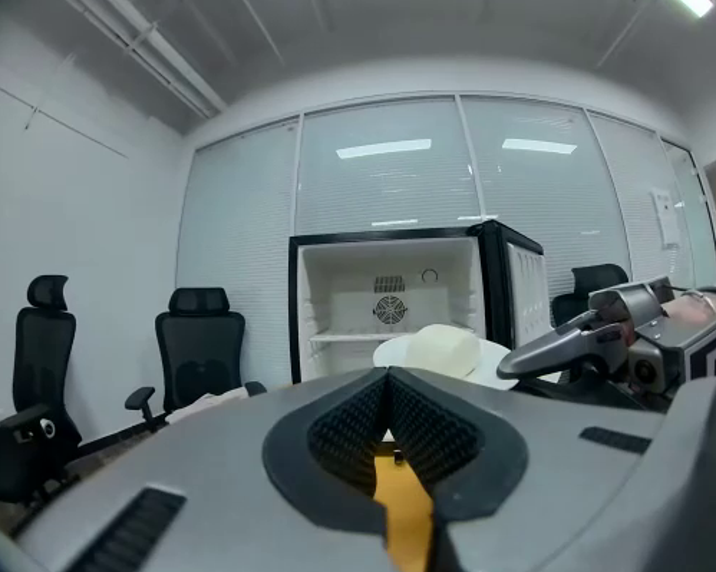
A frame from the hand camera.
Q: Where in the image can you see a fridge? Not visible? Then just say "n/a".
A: column 392, row 301
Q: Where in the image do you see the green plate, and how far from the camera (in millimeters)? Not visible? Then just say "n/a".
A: n/a
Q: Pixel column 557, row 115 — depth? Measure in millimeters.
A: 829 millimeters
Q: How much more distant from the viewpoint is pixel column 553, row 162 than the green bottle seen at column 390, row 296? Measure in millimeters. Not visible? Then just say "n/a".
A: n/a
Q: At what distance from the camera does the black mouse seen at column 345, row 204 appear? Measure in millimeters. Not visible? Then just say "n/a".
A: n/a
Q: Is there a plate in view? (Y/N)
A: Y
